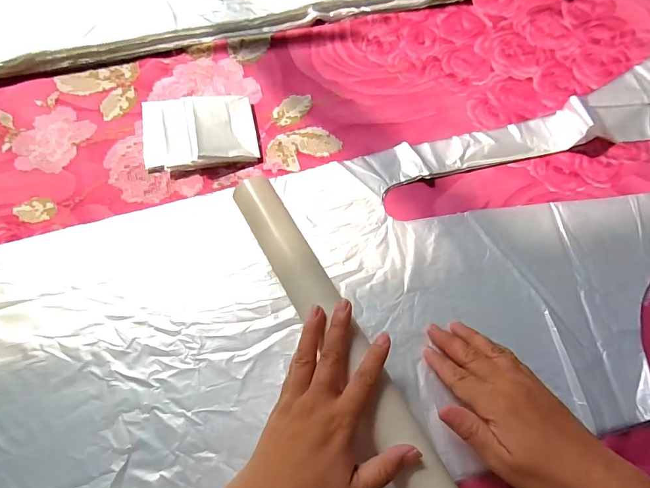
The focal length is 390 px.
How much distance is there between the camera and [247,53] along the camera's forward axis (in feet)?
1.594

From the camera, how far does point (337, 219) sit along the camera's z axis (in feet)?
1.272

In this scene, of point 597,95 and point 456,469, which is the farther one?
point 597,95

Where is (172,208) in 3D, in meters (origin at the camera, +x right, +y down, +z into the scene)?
(-0.154, -0.034, 0.402)

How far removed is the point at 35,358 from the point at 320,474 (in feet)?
0.891

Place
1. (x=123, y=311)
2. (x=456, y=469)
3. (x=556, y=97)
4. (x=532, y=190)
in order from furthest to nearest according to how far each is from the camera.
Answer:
(x=556, y=97)
(x=532, y=190)
(x=123, y=311)
(x=456, y=469)

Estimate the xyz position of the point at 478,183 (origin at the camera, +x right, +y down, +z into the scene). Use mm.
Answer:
(158, -61, 408)

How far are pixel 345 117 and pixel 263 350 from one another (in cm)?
26.7

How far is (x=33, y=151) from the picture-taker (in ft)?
1.410

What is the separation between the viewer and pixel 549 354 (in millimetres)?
331

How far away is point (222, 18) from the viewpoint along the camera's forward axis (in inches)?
19.35

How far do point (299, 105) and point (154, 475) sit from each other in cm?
38.7

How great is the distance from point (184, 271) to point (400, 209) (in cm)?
21.8

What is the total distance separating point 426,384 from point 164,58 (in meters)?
0.462

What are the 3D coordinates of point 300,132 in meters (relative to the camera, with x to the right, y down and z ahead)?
(-0.027, -0.120, 0.440)

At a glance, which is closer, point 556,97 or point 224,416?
point 224,416

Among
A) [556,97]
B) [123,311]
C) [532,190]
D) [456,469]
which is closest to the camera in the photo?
[456,469]

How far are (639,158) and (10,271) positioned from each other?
2.093 ft

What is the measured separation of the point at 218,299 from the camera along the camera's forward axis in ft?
1.173

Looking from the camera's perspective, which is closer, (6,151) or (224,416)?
(224,416)

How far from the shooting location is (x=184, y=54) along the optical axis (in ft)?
1.587

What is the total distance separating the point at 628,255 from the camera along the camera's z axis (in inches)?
14.47

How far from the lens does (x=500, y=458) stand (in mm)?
258
